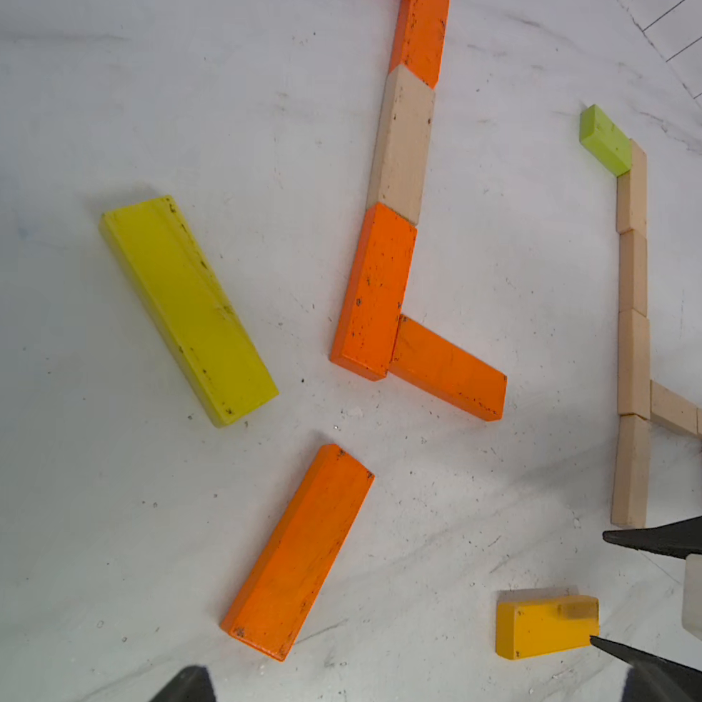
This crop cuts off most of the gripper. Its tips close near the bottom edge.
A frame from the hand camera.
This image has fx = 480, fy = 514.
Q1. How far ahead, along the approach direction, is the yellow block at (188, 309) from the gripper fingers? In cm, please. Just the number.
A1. 13.1

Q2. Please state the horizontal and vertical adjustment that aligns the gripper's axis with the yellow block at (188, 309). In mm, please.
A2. 89 to the left, then 35 up

